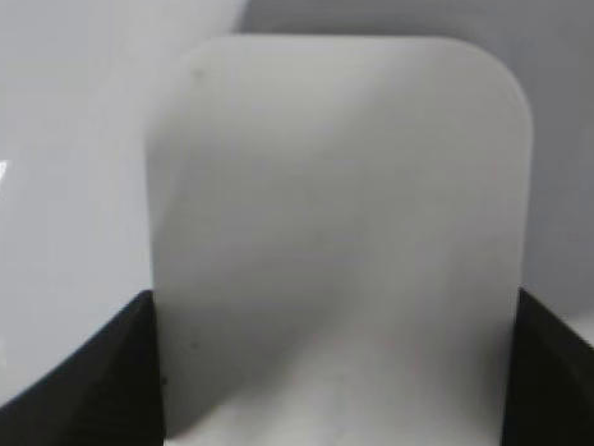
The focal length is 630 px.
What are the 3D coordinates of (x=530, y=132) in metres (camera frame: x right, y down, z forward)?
(0.036, -0.014, 0.095)

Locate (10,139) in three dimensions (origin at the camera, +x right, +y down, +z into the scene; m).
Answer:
(-0.061, -0.018, 0.139)

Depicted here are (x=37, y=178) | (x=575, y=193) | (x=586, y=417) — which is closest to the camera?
(x=586, y=417)

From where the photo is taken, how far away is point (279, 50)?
94mm

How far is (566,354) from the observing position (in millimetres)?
89

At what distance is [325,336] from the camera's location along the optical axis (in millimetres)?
106

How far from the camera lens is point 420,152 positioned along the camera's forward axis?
95 millimetres

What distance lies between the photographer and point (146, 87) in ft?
0.419

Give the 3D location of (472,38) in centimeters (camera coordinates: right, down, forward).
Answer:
(3.2, -3.4, 11.3)

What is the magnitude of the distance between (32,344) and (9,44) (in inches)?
2.92

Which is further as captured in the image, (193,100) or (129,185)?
(129,185)

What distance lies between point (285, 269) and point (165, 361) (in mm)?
27

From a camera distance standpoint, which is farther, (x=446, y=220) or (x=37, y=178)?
(x=37, y=178)

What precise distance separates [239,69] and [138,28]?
3.8 cm

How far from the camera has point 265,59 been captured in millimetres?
95

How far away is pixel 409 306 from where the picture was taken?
10.3cm

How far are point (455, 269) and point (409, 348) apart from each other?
0.016 meters

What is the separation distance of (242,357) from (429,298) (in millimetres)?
33

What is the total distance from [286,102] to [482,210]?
3.5 centimetres

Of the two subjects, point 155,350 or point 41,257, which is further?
point 41,257

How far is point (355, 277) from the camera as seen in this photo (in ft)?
0.335

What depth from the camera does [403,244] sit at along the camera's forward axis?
10.0cm

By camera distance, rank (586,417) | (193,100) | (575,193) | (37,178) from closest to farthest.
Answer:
(586,417), (193,100), (575,193), (37,178)
